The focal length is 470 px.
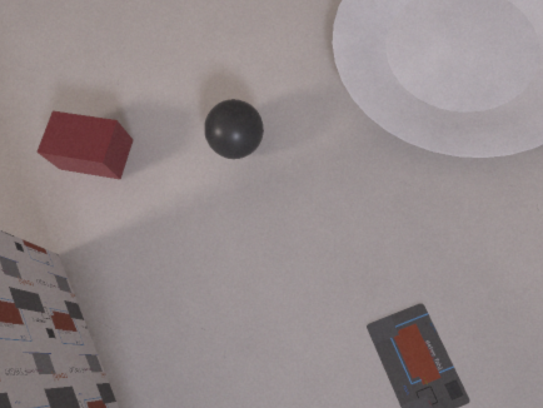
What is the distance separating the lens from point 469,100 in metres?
0.47

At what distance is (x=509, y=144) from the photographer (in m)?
0.43

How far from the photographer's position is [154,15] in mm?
539

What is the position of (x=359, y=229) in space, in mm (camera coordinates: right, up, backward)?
(82, -24, -438)

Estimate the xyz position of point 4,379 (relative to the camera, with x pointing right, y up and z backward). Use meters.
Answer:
(-0.160, -0.105, -0.282)

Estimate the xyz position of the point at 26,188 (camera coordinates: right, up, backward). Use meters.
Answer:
(-0.251, 0.016, -0.484)

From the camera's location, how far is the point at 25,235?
46.7 centimetres

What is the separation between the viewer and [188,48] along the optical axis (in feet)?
1.71

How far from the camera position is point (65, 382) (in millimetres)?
346

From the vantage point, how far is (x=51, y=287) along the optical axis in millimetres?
407

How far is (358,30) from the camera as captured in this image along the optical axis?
0.49 metres

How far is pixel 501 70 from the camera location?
0.47 m
